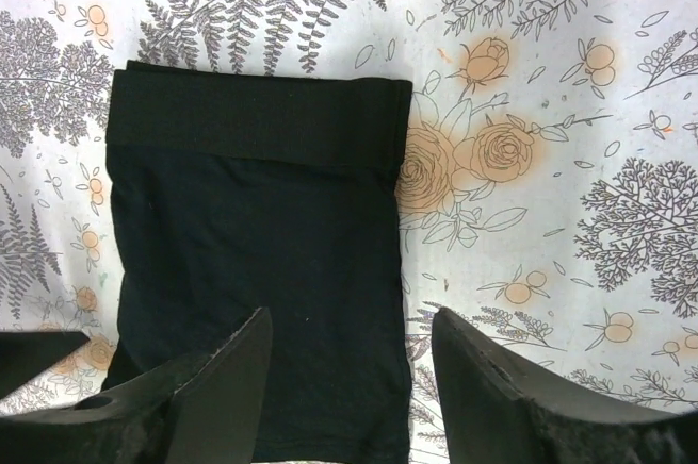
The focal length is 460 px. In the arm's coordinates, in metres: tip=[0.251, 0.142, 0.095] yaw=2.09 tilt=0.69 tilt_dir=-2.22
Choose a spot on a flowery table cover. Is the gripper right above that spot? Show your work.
Flowery table cover: pixel (602, 134)
Where the gripper would land: (407, 253)
Gap right in the image ~ 0.083 m
Gap up in the image ~ 0.056 m
Image right, in the arm's axes = (cos(yaw), sin(yaw)) = (cos(2.09), sin(2.09)) = (-0.496, 0.868)
Image up, in the arm's axes = (-sin(yaw), cos(yaw)) = (-0.868, -0.496)
Move = gap right * image right + gap up * image up = 0.083 * (-0.496, 0.868) + 0.056 * (-0.868, -0.496) = (-0.090, 0.044) m
Goal = tip + move = (0.251, 0.142) + (-0.090, 0.044) = (0.161, 0.186) m
Distance to move = sqrt((-0.090)**2 + 0.044**2) = 0.100 m
Lined up (within 0.02 m)? 0.100 >= 0.02, so no
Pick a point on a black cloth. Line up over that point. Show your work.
Black cloth: pixel (255, 161)
Where the gripper would land: (407, 253)
Gap right in the image ~ -0.074 m
Gap up in the image ~ 0.046 m
Image right, in the arm's axes = (cos(yaw), sin(yaw)) = (cos(2.09), sin(2.09)) = (-0.496, 0.868)
Image up, in the arm's axes = (-sin(yaw), cos(yaw)) = (-0.868, -0.496)
Move = gap right * image right + gap up * image up = -0.074 * (-0.496, 0.868) + 0.046 * (-0.868, -0.496) = (-0.003, -0.087) m
Goal = tip + move = (0.251, 0.142) + (-0.003, -0.087) = (0.248, 0.055) m
Distance to move = sqrt((-0.003)**2 + (-0.087)**2) = 0.087 m
Lined up already (within 0.02 m)? 0.087 >= 0.02, so no
